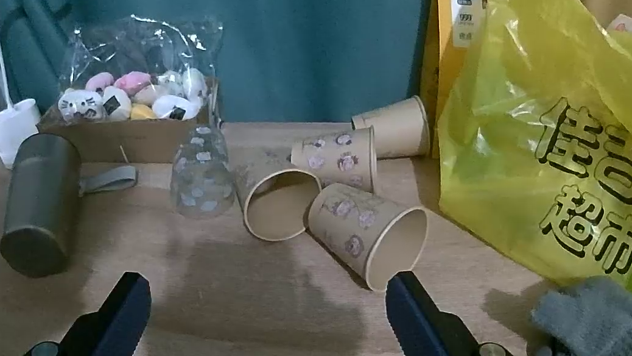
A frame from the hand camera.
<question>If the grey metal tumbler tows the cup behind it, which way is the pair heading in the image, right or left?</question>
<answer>left</answer>
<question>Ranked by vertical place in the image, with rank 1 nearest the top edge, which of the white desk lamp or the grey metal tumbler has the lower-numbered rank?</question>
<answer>the white desk lamp</answer>
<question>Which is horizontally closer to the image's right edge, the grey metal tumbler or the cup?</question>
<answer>the cup</answer>
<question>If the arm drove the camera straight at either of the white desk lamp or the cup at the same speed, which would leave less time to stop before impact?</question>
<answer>the cup</answer>
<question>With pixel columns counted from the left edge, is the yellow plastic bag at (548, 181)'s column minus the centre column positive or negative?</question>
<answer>positive</answer>
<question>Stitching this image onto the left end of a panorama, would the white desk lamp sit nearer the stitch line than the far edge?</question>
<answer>no</answer>
